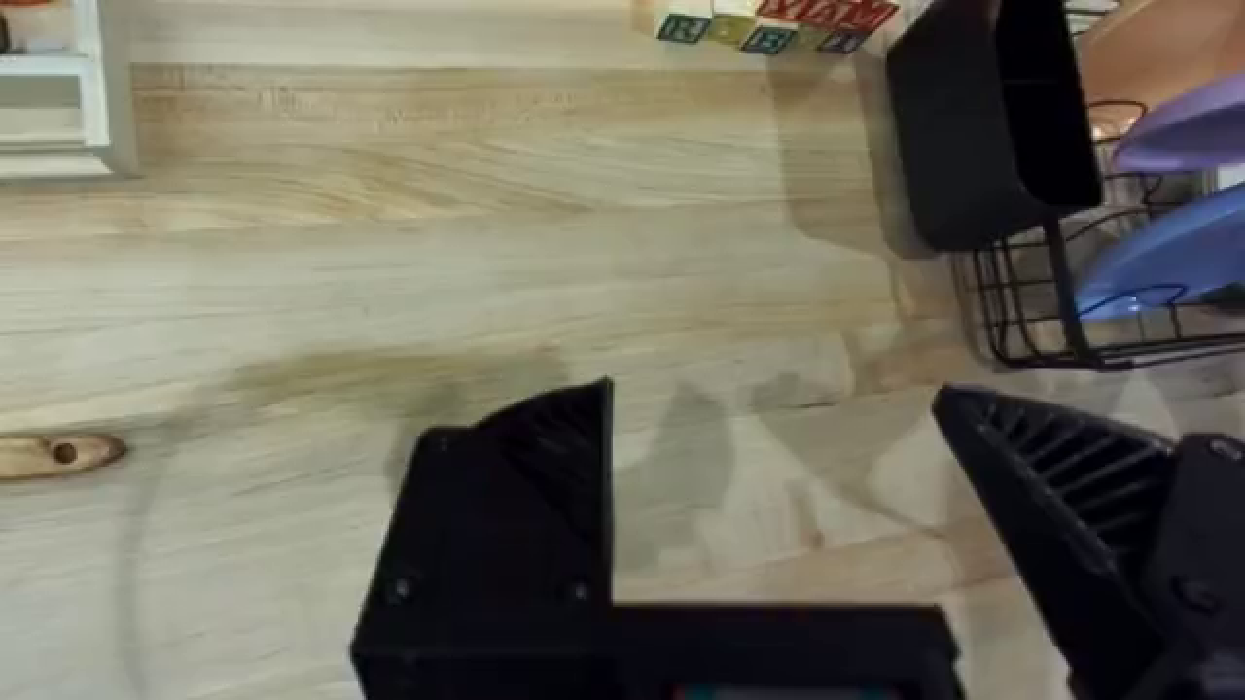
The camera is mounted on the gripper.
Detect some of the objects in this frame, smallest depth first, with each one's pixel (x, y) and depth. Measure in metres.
1. wooden handle: [59, 444], 0.327 m
2. black utensil holder: [995, 137], 0.380 m
3. purple plate: [1203, 127], 0.431 m
4. wooden letter block: [726, 30], 0.463 m
5. wooden letter block: [767, 37], 0.472 m
6. wooden letter block: [808, 37], 0.484 m
7. blue plate: [1195, 249], 0.485 m
8. wooden letter block: [839, 41], 0.493 m
9. black dish rack: [1018, 290], 0.516 m

